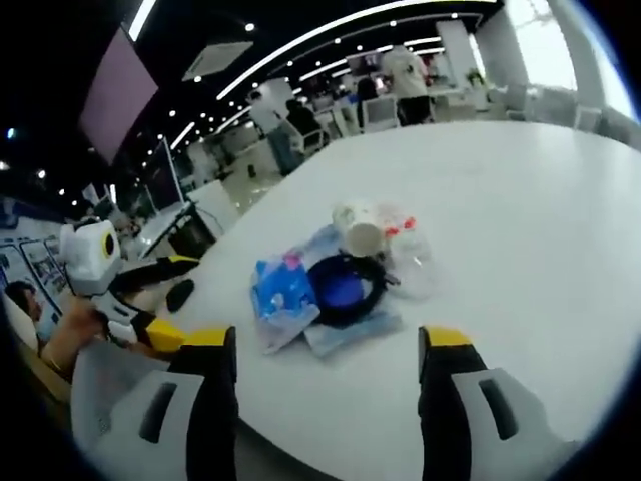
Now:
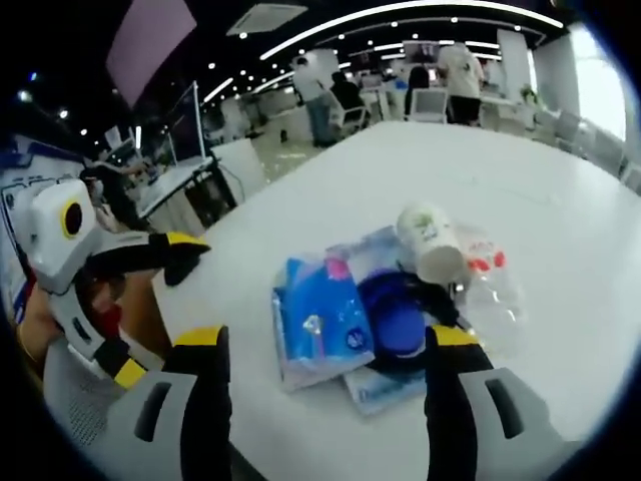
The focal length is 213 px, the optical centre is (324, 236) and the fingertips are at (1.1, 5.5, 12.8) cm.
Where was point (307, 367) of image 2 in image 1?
[274, 323]
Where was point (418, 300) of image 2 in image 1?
[355, 271]
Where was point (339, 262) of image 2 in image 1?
[294, 257]
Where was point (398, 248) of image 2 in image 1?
[338, 239]
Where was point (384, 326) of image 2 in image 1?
[327, 291]
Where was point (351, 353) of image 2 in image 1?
[302, 309]
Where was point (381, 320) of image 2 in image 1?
[325, 287]
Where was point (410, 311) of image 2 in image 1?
[349, 279]
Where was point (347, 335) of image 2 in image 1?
[300, 301]
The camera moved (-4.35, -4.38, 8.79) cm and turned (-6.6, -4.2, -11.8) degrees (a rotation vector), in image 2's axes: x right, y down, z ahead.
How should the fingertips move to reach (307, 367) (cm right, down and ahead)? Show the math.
Match in image 1: (274, 323)
Lens distortion: too large to triangulate
Depth by eye ≈ 14.4 cm
Right of the camera ≈ -1.3 cm
Down from the camera ≈ 10.2 cm
Offset = (right, down, depth) − fingertips = (-1.3, 10.2, 14.4) − (1.1, 5.5, 12.8) = (-2.4, 4.7, 1.6) cm
Would closing now pinch that exact spot? no
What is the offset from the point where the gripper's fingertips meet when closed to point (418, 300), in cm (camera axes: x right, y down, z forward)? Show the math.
Match in image 1: (355, 271)
Lens distortion: too large to triangulate
Depth by eye ≈ 20.0 cm
Right of the camera ≈ 9.7 cm
Down from the camera ≈ 6.6 cm
Offset = (right, down, depth) − fingertips = (9.7, 6.6, 20.0) − (1.1, 5.5, 12.8) = (8.6, 1.1, 7.2) cm
Would closing now pinch that exact spot? no
